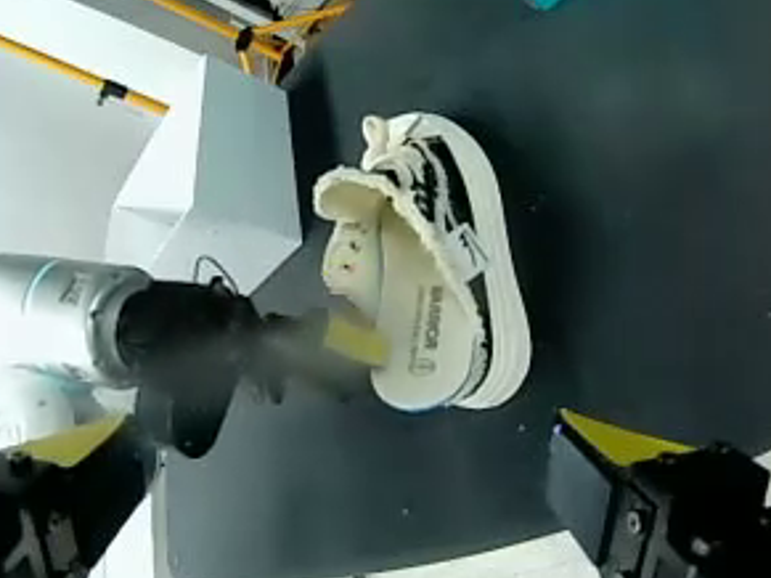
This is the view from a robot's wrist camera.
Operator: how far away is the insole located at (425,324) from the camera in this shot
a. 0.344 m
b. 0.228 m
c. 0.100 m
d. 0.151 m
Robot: a.
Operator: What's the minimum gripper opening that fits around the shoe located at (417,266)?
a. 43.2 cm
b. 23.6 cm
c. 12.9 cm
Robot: c.
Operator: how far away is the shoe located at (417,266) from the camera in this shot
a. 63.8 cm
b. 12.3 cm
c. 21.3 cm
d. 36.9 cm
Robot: d.
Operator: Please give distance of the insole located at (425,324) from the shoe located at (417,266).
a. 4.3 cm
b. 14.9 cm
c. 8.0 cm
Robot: a.
